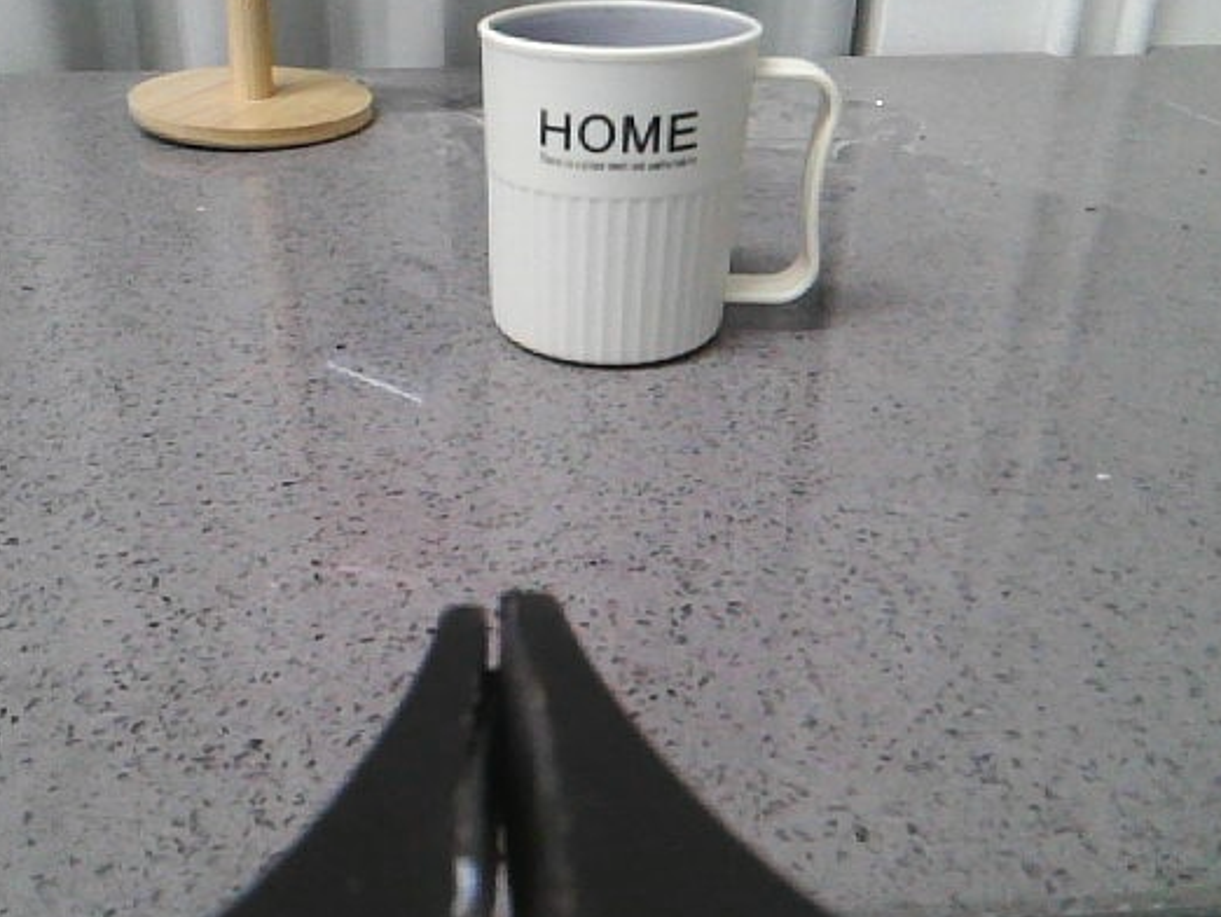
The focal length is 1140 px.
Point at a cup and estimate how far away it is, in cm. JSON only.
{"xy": [618, 99], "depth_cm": 29.8}
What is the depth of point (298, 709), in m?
0.21
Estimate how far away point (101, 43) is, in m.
0.73
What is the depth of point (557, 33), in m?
0.36
